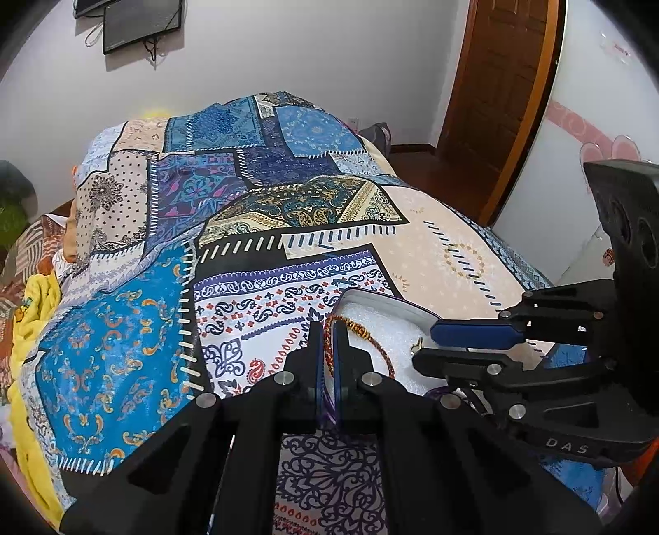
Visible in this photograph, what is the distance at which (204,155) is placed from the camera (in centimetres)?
45.4

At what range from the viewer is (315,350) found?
9.8 centimetres

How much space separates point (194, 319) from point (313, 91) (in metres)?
1.527

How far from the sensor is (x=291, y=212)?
252 millimetres

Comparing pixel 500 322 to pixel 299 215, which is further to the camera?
pixel 299 215

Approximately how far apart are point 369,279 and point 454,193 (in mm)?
1748

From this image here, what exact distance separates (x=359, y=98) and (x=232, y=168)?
1.359m

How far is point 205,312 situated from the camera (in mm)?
170

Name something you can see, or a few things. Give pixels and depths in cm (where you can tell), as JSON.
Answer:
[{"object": "wooden door", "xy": [502, 94], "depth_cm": 110.4}, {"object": "ring", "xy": [417, 345]}]

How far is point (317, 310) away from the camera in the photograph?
194 millimetres

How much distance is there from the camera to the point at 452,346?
0.432ft

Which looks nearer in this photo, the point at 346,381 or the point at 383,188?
the point at 346,381

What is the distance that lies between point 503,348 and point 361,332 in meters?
0.092

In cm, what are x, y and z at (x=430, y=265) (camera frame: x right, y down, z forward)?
(10.5, 0.0, 25.1)

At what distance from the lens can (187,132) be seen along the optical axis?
503 millimetres

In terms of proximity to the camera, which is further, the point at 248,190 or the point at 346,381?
the point at 248,190

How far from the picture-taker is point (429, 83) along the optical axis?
149.3 centimetres

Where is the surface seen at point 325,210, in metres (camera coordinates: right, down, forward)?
(-0.004, -0.058, 0.266)
